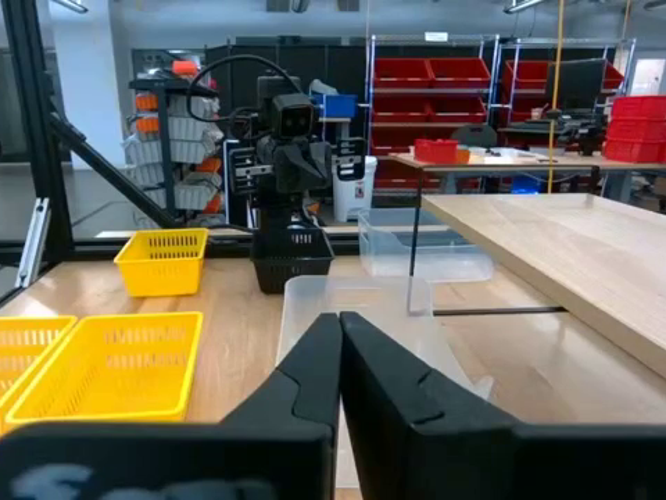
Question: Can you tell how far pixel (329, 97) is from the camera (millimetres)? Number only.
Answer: 3818

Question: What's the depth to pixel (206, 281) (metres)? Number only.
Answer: 0.642

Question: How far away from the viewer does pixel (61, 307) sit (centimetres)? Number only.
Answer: 54.0

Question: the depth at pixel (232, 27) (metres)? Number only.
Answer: 4.426

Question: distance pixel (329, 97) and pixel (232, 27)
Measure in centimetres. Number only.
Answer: 149.4

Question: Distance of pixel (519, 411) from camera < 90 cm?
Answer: yes

